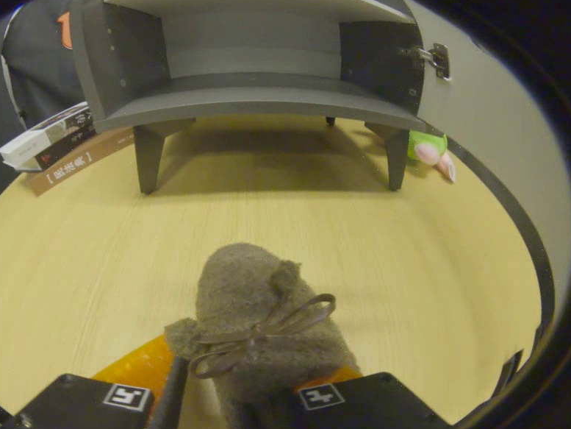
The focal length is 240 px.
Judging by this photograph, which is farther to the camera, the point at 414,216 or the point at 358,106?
the point at 414,216

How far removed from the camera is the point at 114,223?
238 mm

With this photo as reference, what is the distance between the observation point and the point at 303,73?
420mm

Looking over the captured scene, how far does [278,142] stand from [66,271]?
417mm

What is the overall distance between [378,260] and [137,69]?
41.3cm

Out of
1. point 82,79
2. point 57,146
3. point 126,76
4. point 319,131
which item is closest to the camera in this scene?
point 82,79

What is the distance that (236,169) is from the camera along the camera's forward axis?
0.351m

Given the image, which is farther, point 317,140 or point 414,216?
point 317,140

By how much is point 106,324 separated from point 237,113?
0.267 meters

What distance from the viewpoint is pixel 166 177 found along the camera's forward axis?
321 millimetres

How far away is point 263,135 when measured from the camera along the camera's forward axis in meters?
0.456

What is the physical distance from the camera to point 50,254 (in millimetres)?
179

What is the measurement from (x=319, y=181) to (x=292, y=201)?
7.1 cm

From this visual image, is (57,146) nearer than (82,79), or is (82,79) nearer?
(82,79)

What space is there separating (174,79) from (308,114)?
31.0cm

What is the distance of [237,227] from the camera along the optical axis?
25.6 cm

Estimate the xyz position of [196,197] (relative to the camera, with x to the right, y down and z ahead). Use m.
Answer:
(-0.114, -0.027, 0.291)

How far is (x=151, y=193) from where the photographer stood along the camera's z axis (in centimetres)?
28.9

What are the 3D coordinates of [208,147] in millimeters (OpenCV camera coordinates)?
(-133, -143, 401)

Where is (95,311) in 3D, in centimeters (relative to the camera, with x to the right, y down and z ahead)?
(-16.6, 10.0, 14.3)

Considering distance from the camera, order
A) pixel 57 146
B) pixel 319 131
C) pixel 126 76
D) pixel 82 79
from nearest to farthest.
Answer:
pixel 82 79
pixel 126 76
pixel 57 146
pixel 319 131

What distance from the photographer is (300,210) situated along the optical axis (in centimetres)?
29.3

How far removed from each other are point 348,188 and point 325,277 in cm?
17.8
